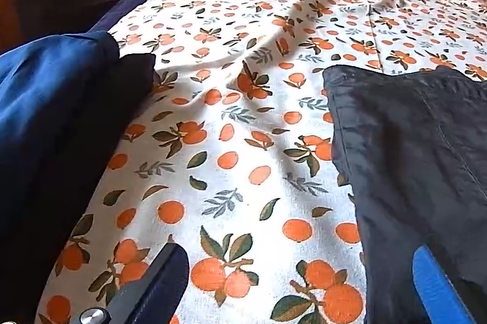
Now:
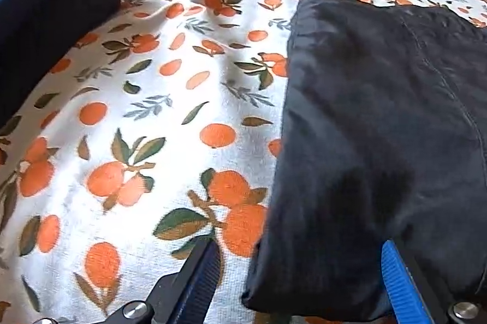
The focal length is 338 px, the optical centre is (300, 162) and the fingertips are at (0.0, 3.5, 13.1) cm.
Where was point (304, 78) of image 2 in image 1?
[368, 186]
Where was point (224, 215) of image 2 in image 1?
[322, 295]
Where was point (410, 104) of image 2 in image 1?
[448, 192]
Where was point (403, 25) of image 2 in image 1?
[422, 102]
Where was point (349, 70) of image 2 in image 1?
[393, 167]
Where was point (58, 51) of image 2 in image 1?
[108, 143]
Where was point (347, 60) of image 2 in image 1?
[388, 154]
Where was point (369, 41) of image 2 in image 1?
[400, 128]
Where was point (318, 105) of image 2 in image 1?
[384, 209]
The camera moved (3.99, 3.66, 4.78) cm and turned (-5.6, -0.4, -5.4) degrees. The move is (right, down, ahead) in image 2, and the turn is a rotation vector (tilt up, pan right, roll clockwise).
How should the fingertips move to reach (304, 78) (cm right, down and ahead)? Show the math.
Same point in image 1: (368, 186)
Lens distortion: small
Without the rotation = (368, 186) rotated by (5.6, 0.4, 5.4) degrees = (369, 159)
Parallax in y = 159 - 78 = 81 px
Pixels from centre = 159 - 162 = -3 px
Depth = (focal length · move down - pixels from centre · move ahead) / parallax = (338 · 3.66 - (-3) · 4.78) / 81 = (1237.08 - (-14.34)) / 81 = 1251.42 / 81 = 15.4 cm
Right of the camera = (x - centre x) · depth / focal length = (304 - 300) · 15.4 / 338 = 0.2 cm
Down from the camera = (y - centre y) · depth / focal length = (78 - 162) · 15.4 / 338 = -3.8 cm
From the fingertips = (right, down, depth) - fingertips = (0.2, -3.8, 15.4) - (0.0, 3.5, 13.1) = (0.2, -7.3, 2.3) cm
Would closing now pinch that exact spot? no
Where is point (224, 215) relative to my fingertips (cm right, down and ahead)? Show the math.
Same point in image 1: (322, 295)
Lens distortion: small
Without the rotation = (322, 295) rotated by (5.6, 0.4, 5.4) degrees = (313, 260)
Parallax in x = 313 - 224 = 89 px
Pixels from centre = 313 - 300 = 13 px
Depth = (focal length · move right - pixels from centre · move ahead) / parallax = (338 · 3.99 - 13 · 4.78) / 89 = (1348.62 - 62.14) / 89 = 1286.48 / 89 = 14.5 cm
Right of the camera = (x - centre x) · depth / focal length = (224 - 300) · 14.5 / 338 = -3.3 cm
Down from the camera = (y - centre y) · depth / focal length = (215 - 162) · 14.5 / 338 = 2.3 cm
From the fingertips = (right, down, depth) - fingertips = (-3.3, 2.3, 14.5) - (0.0, 3.5, 13.1) = (-3.3, -1.2, 1.4) cm
Would closing now pinch that exact spot? no
